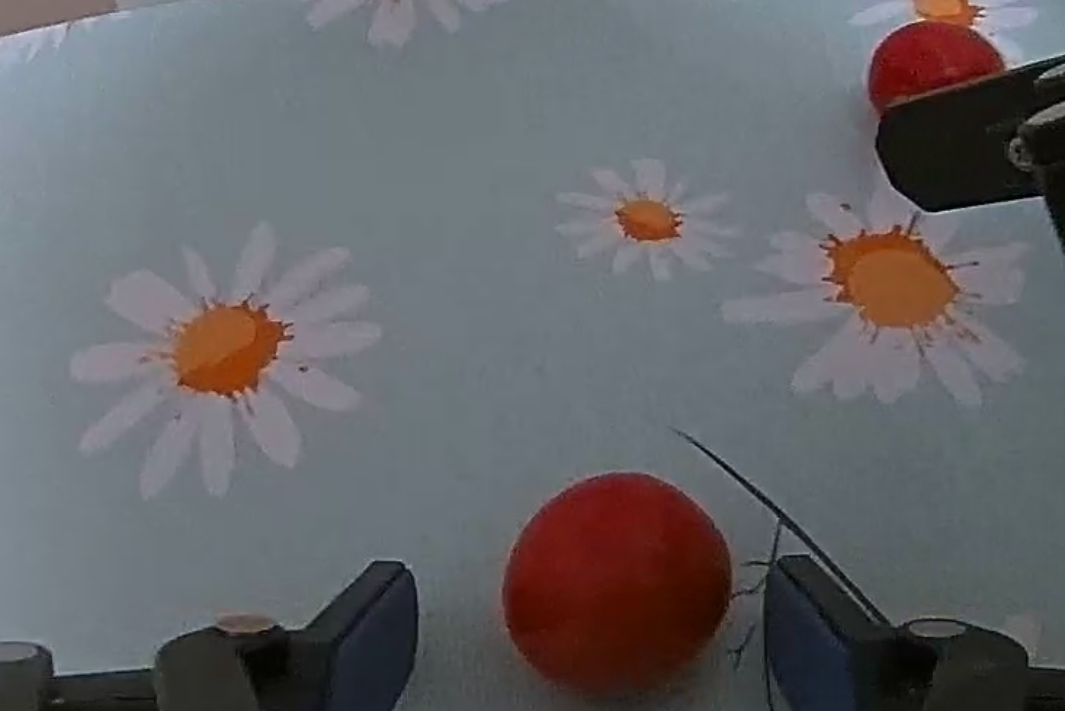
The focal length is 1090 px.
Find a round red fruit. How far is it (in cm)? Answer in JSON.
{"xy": [619, 575], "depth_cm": 14.8}
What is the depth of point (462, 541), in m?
0.180
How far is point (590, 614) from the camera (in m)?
0.147
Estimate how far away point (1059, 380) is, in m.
0.199
